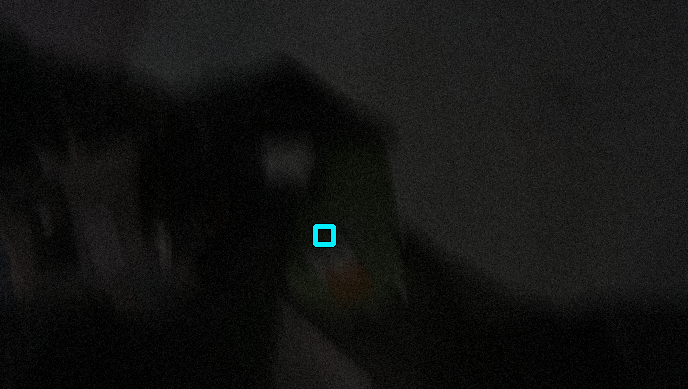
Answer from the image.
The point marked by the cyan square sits 129 millimetres from the camera.
